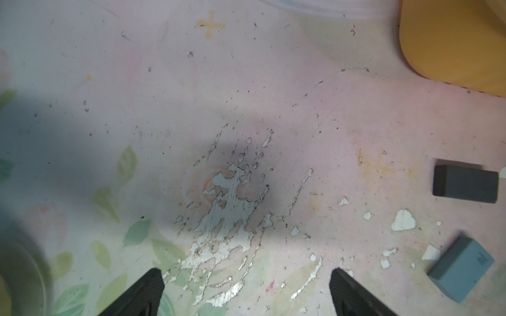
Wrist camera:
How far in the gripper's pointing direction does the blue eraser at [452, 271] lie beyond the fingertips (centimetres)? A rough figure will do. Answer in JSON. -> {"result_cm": 3}
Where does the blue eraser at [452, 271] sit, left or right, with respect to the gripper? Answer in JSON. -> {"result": "right"}
